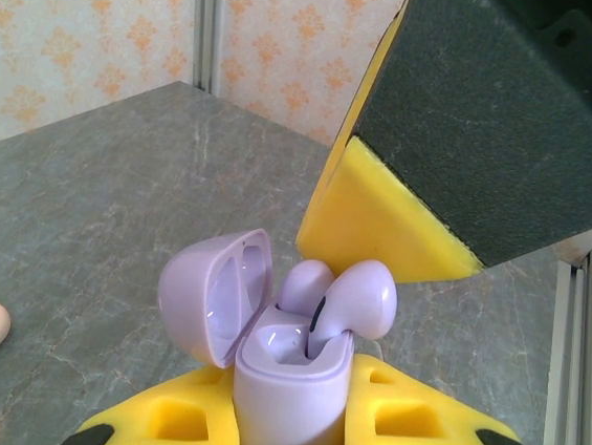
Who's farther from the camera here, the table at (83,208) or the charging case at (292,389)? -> The table.
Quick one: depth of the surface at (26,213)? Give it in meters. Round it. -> 0.45 m.
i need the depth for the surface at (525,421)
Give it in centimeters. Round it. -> 37 cm.
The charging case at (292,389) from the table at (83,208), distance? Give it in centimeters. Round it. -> 48 cm.
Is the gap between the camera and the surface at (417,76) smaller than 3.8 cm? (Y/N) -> N.
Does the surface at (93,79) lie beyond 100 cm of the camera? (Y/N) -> N.
